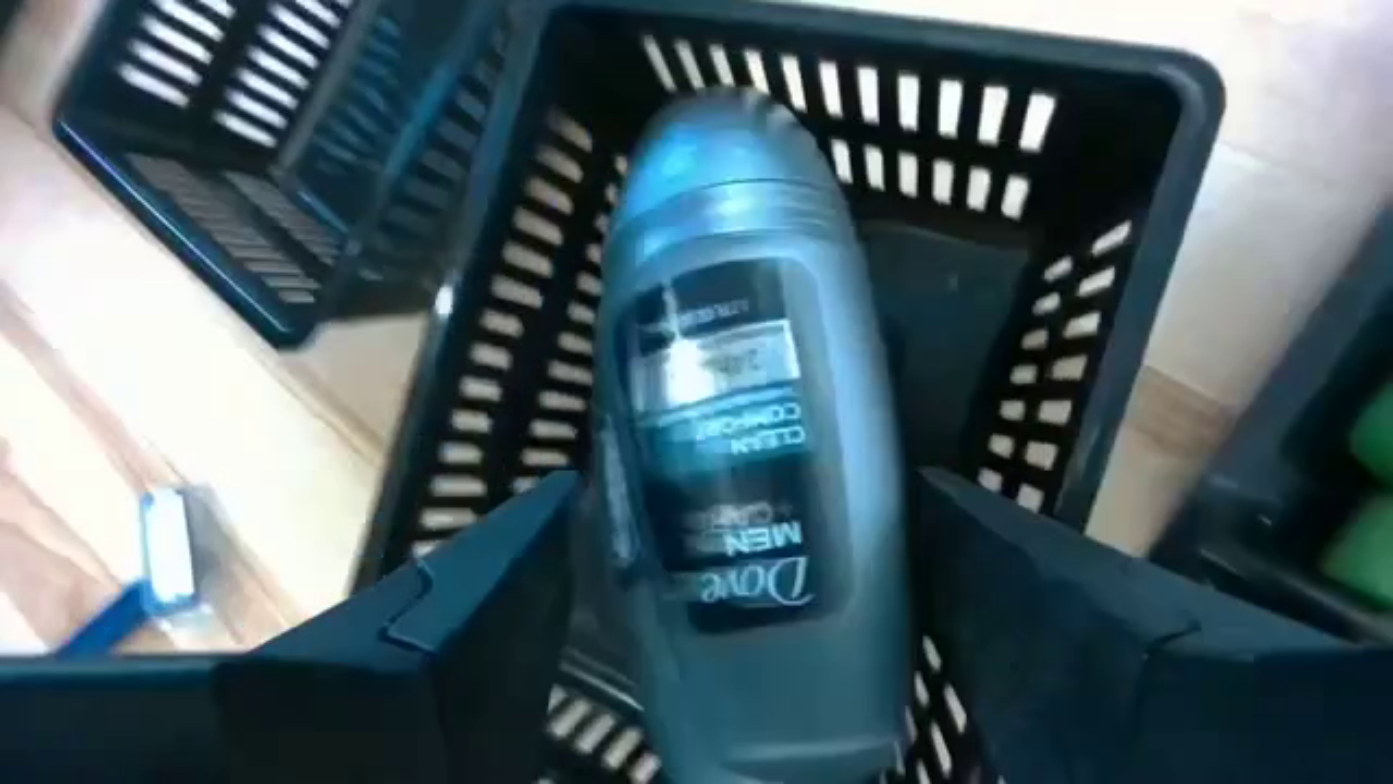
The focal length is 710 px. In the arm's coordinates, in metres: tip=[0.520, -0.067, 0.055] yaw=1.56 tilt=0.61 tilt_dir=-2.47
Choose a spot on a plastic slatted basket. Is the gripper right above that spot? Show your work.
Plastic slatted basket: pixel (240, 107)
Spot straight below the gripper: (841, 499)
Gap right in the picture ≈ -0.164 m
Gap up in the picture ≈ 0.110 m
Picture right, in the arm's axes = (cos(yaw), sin(yaw)) = (cos(1.56), sin(1.56)) = (0.011, 1.000)
Picture up, in the arm's axes = (-sin(yaw), cos(yaw)) = (-1.000, 0.011)
Move = gap right · picture right + gap up · picture up = -0.164 · (0.011, 1.000) + 0.110 · (-1.000, 0.011) = (-0.112, -0.163) m
New position = tip + move = (0.520, -0.067) + (-0.112, -0.163) = (0.408, -0.230) m
Distance to move = √((-0.112)² + (-0.163)²) = 0.198 m
Lined up (within 0.02 m)? 0.198 ≥ 0.02, so no
